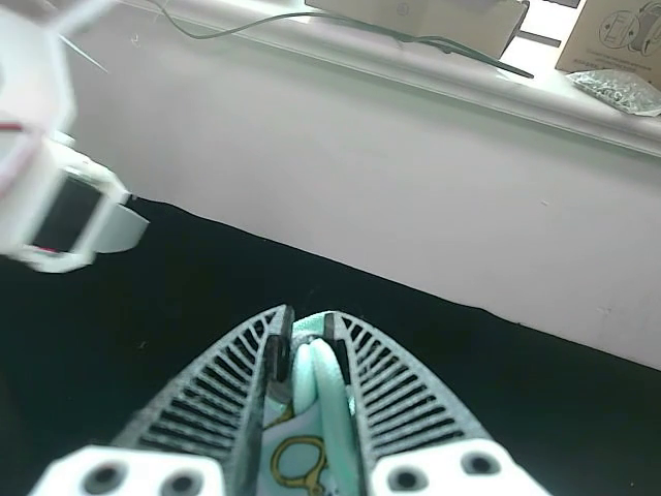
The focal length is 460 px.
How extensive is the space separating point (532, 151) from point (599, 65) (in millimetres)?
94

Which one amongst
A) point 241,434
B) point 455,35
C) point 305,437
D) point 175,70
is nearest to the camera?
point 241,434

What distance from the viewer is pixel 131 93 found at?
52.8cm

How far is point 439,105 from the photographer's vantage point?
0.424 meters

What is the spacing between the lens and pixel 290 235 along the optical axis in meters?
0.582

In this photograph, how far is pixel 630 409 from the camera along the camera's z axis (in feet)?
1.573

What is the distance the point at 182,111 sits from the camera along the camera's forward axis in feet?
1.711

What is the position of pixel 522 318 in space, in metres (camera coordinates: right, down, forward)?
(0.211, 0.083, 0.547)

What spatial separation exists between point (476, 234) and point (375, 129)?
156 mm

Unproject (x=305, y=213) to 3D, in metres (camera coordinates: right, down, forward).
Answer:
(-0.044, -0.042, 0.554)

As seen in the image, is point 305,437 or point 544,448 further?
point 544,448

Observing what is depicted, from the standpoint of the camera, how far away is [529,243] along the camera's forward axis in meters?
0.486

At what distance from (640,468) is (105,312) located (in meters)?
0.528

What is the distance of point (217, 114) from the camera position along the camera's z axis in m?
0.511

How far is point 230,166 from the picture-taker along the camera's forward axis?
54.7cm

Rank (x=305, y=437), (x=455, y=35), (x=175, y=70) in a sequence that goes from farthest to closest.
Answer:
(x=175, y=70) → (x=455, y=35) → (x=305, y=437)

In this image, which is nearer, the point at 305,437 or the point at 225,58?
the point at 305,437

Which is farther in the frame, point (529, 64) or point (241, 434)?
point (529, 64)

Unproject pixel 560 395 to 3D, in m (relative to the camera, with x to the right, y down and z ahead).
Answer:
(0.224, 0.151, 0.479)

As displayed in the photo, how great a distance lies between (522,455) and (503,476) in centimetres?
39.0

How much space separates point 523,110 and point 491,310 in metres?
0.253

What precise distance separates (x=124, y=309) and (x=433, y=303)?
340 mm

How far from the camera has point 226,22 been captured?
427 millimetres
